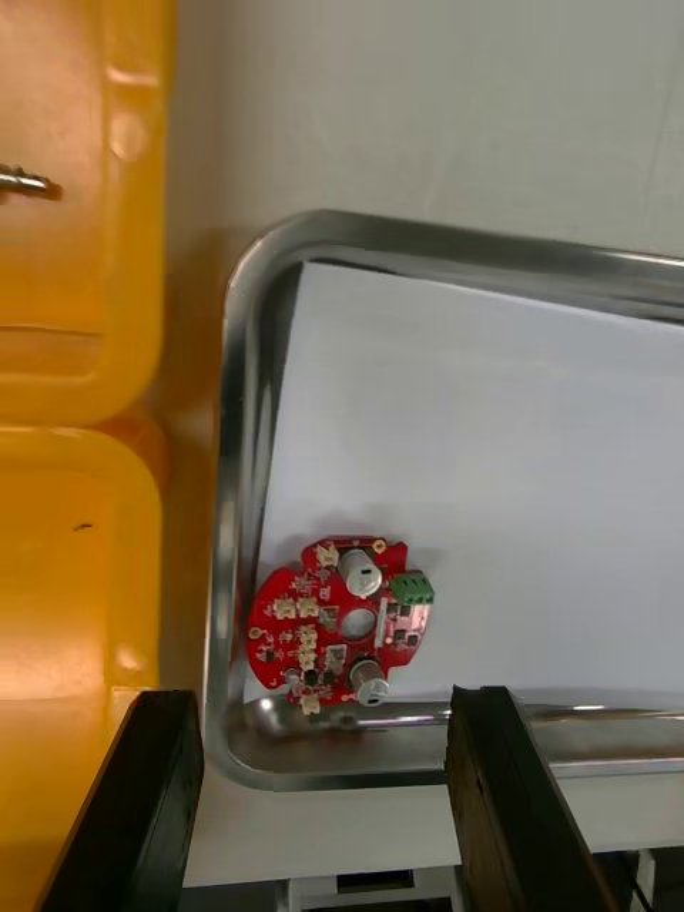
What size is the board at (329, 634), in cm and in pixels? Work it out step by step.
True span ≈ 9.4 cm
Opposite edges: (288, 702), (387, 540)
Span in pixels = √((387 − 288)² + (702 − 540)²) = 190 px
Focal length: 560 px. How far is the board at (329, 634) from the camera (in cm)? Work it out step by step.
Depth = focal length × true span ÷ span in pixels = 560 × 9.4 ÷ 190 = 27.7 cm
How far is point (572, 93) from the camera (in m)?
0.226
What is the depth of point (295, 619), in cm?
25.8
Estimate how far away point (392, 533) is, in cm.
26.5
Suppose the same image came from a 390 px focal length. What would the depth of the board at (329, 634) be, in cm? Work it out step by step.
Depth = focal length × true span ÷ span in pixels = 390 × 9.4 ÷ 190 = 19.3 cm
